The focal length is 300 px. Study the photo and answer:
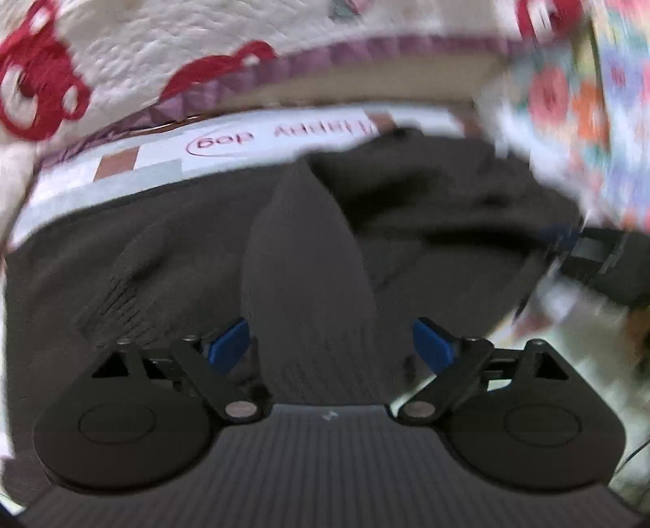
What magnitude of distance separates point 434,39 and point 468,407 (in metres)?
0.502

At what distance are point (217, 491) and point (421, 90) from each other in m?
0.525

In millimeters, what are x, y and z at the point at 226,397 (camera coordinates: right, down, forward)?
(-25, 35, 64)

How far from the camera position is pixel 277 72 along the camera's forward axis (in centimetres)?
37.2

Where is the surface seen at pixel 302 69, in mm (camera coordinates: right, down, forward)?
(-39, -260, 377)

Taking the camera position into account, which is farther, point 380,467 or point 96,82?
point 96,82

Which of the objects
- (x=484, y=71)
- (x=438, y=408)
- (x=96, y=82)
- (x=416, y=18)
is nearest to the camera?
(x=438, y=408)

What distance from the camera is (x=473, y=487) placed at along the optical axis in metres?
0.035

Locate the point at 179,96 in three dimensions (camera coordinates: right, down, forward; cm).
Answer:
(-21.4, -22.1, 35.3)

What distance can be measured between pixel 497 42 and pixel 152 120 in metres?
0.575

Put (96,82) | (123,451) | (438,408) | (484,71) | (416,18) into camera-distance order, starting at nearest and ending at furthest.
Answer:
(123,451)
(438,408)
(96,82)
(416,18)
(484,71)

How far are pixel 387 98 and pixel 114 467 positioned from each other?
0.507 m

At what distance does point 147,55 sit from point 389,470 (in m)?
0.473

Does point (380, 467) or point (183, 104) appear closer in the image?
point (380, 467)

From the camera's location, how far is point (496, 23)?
1.137 feet

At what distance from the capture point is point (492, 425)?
0.049 meters

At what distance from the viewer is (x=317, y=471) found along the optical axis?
0.043 metres

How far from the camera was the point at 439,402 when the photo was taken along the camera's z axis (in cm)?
6.2

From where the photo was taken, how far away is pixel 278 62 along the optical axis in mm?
362

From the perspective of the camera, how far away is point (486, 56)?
0.393 meters

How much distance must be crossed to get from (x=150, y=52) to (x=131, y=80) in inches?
1.95

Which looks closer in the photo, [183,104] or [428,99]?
[183,104]

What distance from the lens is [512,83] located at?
1.418ft
